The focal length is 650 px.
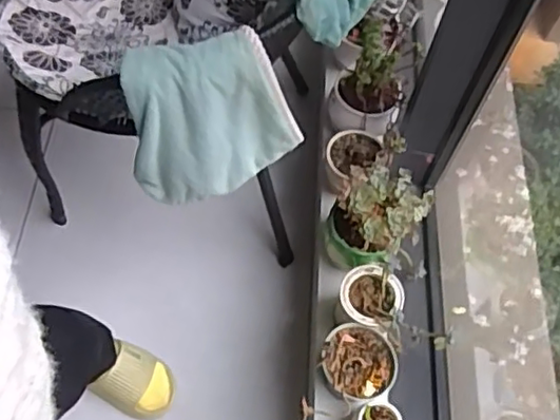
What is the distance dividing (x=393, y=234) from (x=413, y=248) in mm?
96

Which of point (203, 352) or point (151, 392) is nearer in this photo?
point (151, 392)

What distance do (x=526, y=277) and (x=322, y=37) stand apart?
0.767 m

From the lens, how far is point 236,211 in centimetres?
140.5

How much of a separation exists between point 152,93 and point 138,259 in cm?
69.4

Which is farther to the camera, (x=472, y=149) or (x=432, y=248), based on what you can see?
(x=472, y=149)

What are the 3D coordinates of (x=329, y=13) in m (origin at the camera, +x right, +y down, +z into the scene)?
(0.061, -0.243, 0.801)

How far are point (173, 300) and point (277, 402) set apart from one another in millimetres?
316

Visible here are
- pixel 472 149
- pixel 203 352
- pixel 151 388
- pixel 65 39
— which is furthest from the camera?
pixel 472 149

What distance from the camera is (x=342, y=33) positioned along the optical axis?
843mm

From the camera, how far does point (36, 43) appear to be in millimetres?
1023

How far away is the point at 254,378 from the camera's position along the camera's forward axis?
126.2 centimetres

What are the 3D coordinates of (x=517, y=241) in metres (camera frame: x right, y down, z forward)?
(0.502, 0.066, 1.368)

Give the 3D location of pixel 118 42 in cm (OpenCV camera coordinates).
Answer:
(-26.5, -27.4, 106.3)

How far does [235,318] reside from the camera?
1345 millimetres

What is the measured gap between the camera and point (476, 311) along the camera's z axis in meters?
1.259

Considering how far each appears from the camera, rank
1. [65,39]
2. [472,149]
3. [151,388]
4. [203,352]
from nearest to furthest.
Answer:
1. [65,39]
2. [151,388]
3. [203,352]
4. [472,149]

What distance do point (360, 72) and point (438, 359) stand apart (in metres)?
0.543

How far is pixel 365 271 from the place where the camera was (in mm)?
1098

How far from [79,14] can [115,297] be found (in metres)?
0.586

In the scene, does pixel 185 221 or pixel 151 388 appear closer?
pixel 151 388

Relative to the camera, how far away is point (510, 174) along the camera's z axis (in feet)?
4.779

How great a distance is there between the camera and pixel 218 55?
0.755m
